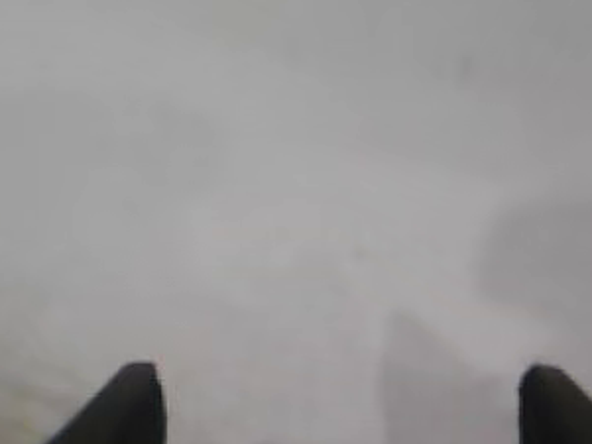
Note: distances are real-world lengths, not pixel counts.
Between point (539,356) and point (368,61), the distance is 97mm.
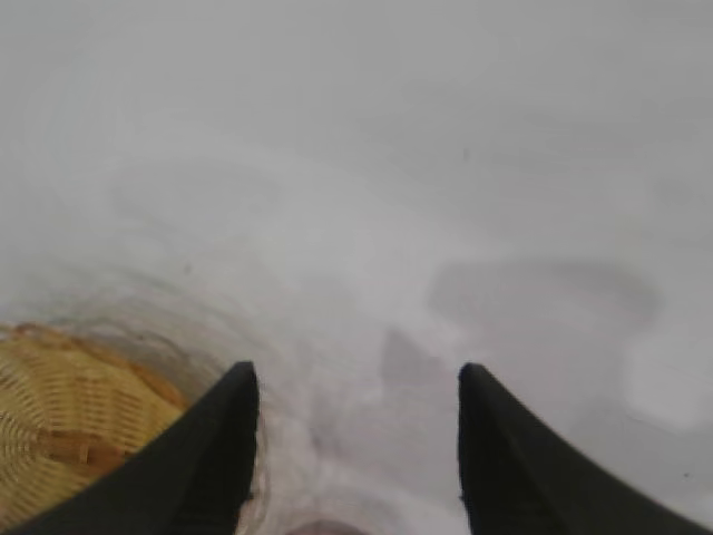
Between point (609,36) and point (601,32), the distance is 5mm.
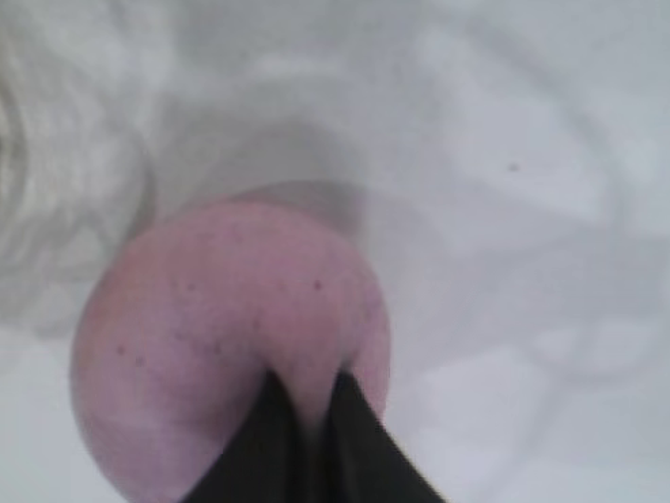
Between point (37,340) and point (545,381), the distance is 123mm.
